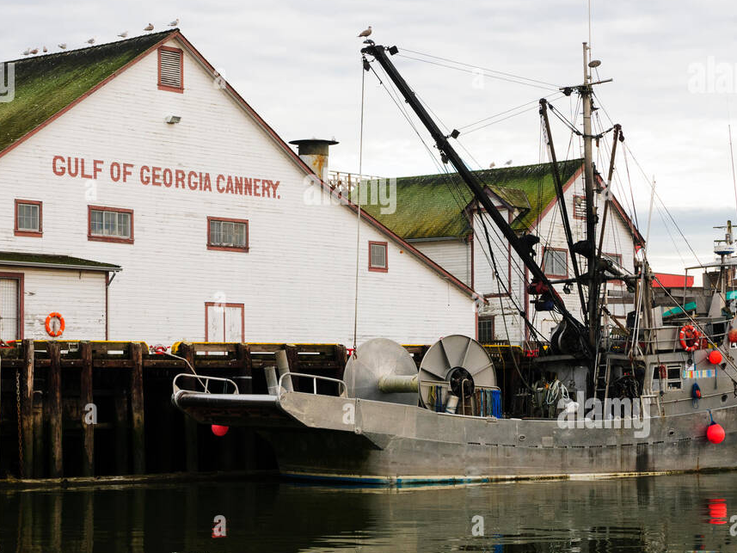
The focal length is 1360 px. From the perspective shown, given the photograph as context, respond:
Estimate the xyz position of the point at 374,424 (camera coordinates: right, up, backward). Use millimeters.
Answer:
(123, -3042, -28213)

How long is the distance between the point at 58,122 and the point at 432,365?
13.3 metres

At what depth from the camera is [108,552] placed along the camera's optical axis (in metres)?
19.1

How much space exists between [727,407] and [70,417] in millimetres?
15581

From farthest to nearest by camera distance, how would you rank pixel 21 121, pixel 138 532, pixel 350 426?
pixel 21 121
pixel 350 426
pixel 138 532

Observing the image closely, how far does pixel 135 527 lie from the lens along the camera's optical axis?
21892mm

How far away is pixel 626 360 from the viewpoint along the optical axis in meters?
32.4

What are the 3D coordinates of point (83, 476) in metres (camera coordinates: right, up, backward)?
(-6.05, -4.23, -29.06)

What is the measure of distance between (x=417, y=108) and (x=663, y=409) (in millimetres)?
9258

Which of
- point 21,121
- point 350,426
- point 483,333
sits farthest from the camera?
point 483,333

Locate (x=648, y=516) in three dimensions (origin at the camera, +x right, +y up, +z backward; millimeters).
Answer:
(4973, -4253, -24441)

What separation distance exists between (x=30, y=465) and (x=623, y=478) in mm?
13315

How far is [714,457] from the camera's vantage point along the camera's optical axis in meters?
33.3

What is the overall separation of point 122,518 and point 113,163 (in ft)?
54.5

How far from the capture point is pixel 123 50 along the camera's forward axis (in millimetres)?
40207

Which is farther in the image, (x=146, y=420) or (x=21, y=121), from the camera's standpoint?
(x=21, y=121)

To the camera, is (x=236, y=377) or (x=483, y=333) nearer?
(x=236, y=377)

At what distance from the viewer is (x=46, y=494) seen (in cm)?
2676

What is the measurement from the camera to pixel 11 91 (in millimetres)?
42032

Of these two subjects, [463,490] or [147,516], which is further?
[463,490]

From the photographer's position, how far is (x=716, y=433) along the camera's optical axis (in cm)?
3244

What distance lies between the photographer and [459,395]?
30.1 metres

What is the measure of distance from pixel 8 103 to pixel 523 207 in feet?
77.1
